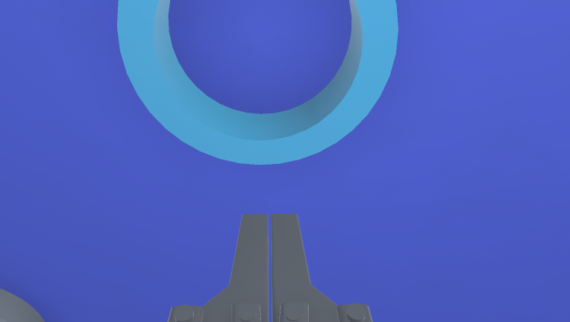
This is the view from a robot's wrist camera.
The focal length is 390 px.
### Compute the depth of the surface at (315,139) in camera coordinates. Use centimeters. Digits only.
16.4

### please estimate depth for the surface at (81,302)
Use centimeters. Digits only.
26.2

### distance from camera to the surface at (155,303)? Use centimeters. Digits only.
26.4

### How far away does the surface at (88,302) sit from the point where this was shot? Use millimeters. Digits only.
262

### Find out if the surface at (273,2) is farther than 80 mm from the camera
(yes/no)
yes

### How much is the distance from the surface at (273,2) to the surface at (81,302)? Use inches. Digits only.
9.2

